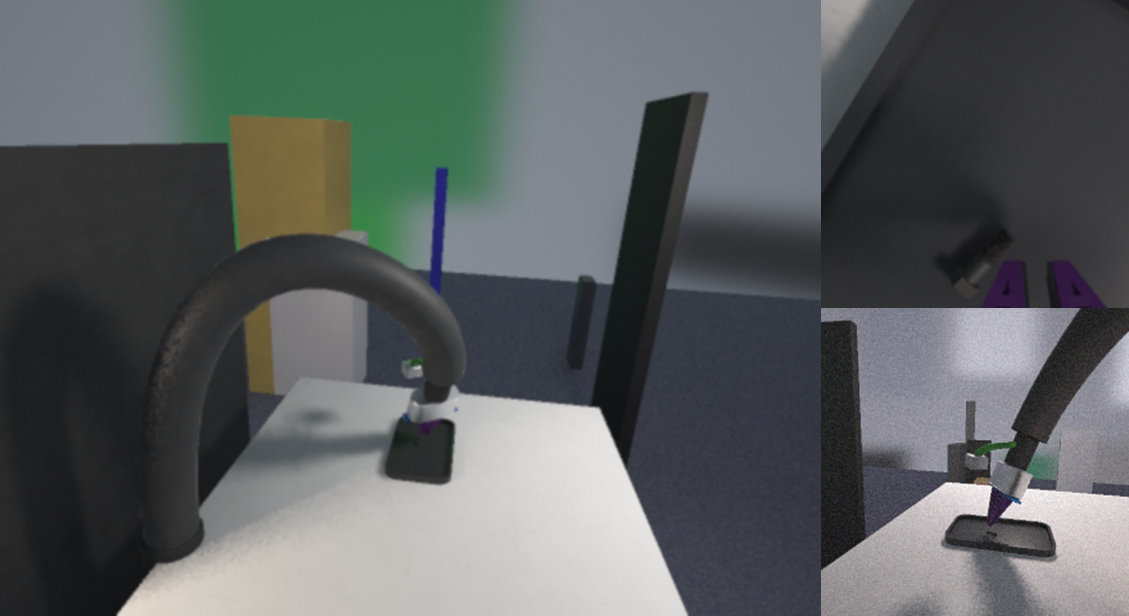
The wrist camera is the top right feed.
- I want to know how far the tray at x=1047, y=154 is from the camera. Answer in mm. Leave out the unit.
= 140
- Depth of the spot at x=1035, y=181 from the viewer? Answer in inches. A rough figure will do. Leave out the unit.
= 6
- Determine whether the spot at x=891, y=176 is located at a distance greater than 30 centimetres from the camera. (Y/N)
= N
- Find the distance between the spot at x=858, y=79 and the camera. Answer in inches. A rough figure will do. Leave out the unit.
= 6
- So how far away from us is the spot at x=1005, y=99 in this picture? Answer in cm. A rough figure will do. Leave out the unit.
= 14
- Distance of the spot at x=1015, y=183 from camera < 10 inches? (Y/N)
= Y
